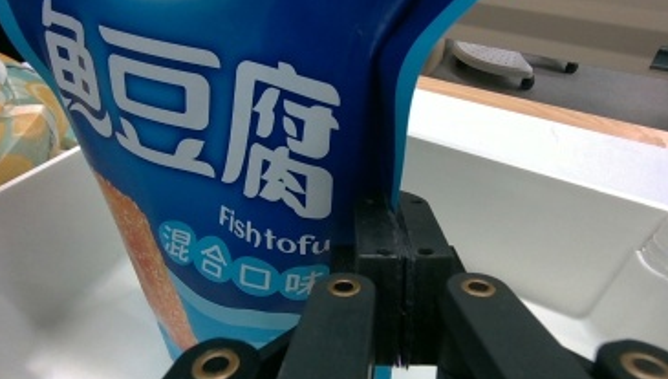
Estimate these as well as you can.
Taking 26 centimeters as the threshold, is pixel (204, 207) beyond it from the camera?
No
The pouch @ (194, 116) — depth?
Approx. 10.6 centimeters
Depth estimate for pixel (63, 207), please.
Approx. 21.2 centimeters
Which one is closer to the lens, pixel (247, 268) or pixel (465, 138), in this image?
Pixel (247, 268)
